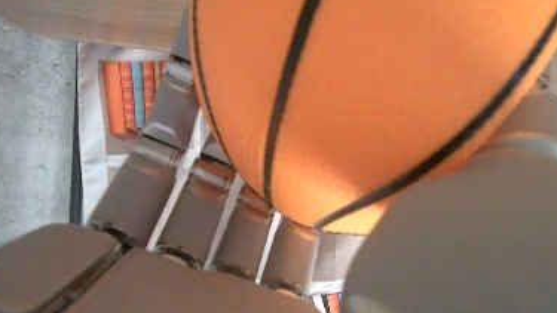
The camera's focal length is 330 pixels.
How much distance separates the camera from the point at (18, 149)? 512 mm
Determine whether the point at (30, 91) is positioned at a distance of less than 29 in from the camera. yes
